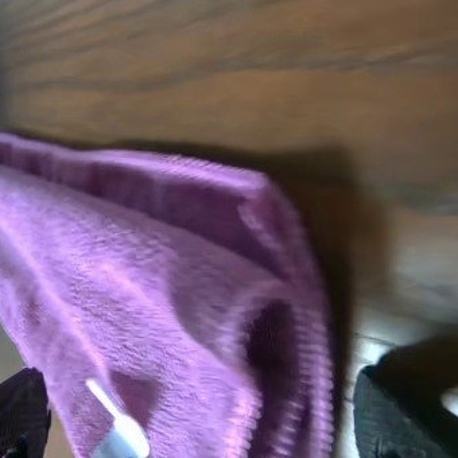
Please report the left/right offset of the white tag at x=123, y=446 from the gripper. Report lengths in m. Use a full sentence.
The left-right offset of the white tag at x=123, y=446 with respect to the end effector is 0.024 metres to the left.
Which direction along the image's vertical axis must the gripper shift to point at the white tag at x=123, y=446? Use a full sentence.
Per the wrist feed, pointing the jaws at the white tag at x=123, y=446 needs a move down.
